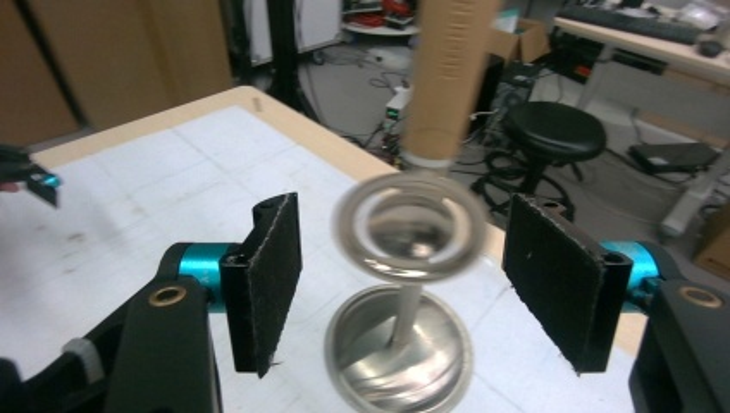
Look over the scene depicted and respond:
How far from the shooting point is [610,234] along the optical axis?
1.456 m

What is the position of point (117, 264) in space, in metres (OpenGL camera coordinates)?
(-0.289, -0.068, -0.435)

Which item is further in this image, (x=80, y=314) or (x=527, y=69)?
(x=527, y=69)

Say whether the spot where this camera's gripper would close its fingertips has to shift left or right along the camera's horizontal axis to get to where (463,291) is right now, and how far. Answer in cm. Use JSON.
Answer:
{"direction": "right", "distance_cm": 10.5}

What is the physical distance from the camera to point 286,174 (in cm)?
57.5

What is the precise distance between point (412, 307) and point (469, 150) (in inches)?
65.37

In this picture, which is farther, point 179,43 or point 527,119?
point 179,43

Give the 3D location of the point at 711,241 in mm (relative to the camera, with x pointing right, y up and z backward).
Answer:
(1220, -126, -1305)

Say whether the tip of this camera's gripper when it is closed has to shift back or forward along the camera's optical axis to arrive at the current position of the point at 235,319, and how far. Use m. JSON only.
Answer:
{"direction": "back", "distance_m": 0.040}

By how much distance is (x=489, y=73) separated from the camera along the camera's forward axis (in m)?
1.729

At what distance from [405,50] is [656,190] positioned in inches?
72.77

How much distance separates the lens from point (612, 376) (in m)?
0.360

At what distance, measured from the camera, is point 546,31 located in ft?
8.742

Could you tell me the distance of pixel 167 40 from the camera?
1.736m

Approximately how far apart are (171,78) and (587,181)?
6.707 ft

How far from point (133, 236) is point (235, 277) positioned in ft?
1.568

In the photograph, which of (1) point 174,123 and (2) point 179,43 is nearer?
(1) point 174,123

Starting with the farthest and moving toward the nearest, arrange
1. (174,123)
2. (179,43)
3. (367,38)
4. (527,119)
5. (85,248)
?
(367,38), (179,43), (527,119), (174,123), (85,248)

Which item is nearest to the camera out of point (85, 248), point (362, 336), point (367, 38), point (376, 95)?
point (362, 336)

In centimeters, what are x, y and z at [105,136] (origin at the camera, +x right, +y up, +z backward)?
(-44.8, 12.0, -64.4)

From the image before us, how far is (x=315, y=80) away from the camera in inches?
92.04

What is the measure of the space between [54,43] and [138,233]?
1499 millimetres

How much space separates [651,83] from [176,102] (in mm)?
2280

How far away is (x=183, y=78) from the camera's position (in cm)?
187.4

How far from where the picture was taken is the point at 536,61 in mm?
2652

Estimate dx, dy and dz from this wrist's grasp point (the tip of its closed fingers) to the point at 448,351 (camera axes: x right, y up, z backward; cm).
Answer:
(7.3, -13.6, -25.3)

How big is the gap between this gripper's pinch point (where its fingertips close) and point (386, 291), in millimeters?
319
